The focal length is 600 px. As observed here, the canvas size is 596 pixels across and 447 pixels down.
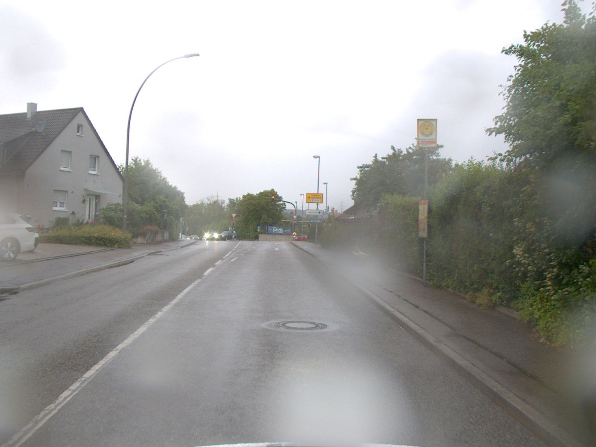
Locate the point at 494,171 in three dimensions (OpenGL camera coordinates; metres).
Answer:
(3.50, 0.88, -10.80)

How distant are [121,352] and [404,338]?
370cm

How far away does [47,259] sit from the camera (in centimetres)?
1973

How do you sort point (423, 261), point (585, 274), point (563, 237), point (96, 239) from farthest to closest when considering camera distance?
point (96, 239) → point (423, 261) → point (563, 237) → point (585, 274)

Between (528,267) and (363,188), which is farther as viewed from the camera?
(363,188)

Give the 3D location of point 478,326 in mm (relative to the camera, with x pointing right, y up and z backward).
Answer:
(2503, -1368, -8446)

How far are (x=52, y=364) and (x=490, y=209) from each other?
6.96m

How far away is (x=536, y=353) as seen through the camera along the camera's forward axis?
666 centimetres

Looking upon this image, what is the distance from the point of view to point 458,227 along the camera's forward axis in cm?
1169

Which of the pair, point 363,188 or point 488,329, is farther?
point 363,188

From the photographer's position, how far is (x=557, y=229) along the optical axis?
7.71 m

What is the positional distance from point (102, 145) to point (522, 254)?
39411 millimetres

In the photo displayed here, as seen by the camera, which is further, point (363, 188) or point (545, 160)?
point (363, 188)

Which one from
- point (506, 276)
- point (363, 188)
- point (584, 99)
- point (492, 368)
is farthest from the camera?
point (363, 188)

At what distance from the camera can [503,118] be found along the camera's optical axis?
22.5 feet

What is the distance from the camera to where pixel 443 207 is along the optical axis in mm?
12228

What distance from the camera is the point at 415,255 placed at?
15.3 meters

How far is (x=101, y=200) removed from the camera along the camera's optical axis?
43.7 m

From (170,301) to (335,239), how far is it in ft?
73.2

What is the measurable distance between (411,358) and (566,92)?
318cm

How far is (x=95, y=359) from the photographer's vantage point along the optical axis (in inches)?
263

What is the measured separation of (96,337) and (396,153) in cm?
2109

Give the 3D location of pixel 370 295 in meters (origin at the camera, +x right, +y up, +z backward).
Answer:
(1.50, -1.42, -12.45)
